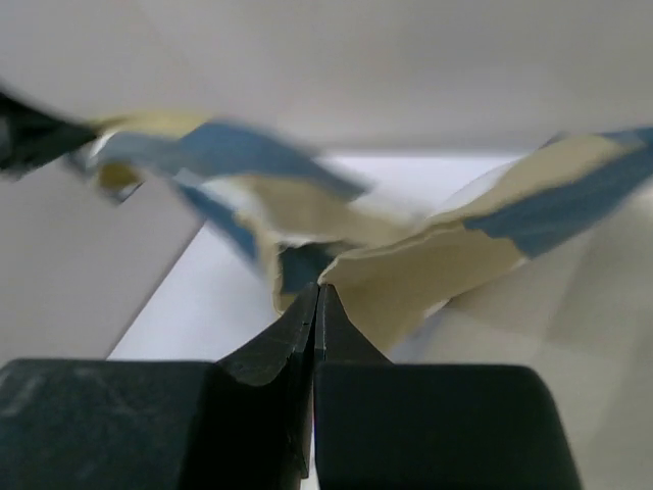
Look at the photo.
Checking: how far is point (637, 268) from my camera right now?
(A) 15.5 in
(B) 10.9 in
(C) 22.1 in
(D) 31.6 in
A
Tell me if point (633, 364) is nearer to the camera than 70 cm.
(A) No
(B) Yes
B
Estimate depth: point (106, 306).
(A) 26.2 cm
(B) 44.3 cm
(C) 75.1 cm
C
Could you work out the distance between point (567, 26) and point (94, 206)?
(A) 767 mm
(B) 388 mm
A
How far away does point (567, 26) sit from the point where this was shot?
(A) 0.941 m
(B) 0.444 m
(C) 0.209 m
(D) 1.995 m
B
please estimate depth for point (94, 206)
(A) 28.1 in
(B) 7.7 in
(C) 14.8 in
A
